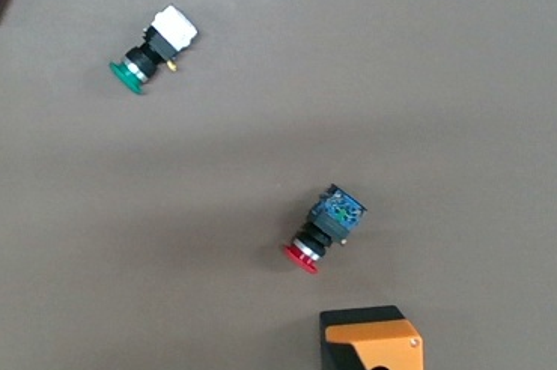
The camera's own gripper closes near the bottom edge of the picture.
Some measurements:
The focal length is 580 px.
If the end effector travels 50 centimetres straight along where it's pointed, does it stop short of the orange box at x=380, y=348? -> No
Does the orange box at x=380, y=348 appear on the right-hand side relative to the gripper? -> Yes
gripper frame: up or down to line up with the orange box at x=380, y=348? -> Down
